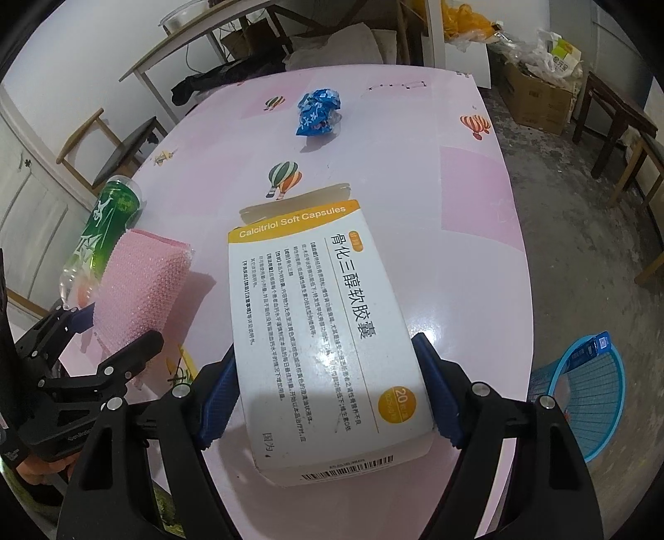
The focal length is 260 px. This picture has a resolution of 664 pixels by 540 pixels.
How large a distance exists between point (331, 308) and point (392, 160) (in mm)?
162

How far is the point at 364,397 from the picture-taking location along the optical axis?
0.08 meters

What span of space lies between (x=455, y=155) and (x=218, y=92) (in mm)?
615

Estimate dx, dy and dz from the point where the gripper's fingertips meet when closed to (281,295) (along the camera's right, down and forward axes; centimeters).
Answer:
(-2.1, -2.8, -2.4)

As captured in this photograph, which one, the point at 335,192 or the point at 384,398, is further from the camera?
the point at 335,192

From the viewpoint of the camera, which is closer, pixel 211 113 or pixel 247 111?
pixel 247 111

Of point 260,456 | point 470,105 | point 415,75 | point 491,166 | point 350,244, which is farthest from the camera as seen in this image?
point 415,75

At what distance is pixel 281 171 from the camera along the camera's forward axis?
0.764 ft

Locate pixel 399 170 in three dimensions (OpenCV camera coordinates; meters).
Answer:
(0.059, -0.087, 0.196)

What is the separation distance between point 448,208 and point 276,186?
15.1 centimetres

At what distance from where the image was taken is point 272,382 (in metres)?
0.09

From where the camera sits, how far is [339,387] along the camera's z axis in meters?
0.09

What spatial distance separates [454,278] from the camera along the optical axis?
14.6cm

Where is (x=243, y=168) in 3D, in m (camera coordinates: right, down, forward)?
(-0.095, -0.119, 0.255)

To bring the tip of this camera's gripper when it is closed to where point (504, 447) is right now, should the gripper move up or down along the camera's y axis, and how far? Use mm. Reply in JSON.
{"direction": "down", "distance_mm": 61}

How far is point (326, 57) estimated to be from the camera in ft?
2.67

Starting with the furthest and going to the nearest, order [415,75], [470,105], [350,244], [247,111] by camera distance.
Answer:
[247,111] → [415,75] → [470,105] → [350,244]

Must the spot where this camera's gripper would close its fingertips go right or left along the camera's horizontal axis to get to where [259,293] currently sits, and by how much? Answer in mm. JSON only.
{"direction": "left", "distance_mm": 31}

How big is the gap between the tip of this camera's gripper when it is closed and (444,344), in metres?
0.06

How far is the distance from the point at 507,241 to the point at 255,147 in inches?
10.95

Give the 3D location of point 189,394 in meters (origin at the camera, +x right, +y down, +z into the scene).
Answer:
(-0.047, 0.040, 0.069)

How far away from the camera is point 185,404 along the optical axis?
0.07 meters

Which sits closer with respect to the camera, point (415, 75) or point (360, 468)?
point (360, 468)

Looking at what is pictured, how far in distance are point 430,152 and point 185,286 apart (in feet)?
0.82

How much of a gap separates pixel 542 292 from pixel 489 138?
0.57 m

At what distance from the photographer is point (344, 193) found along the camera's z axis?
143mm

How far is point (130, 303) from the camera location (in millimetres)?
136
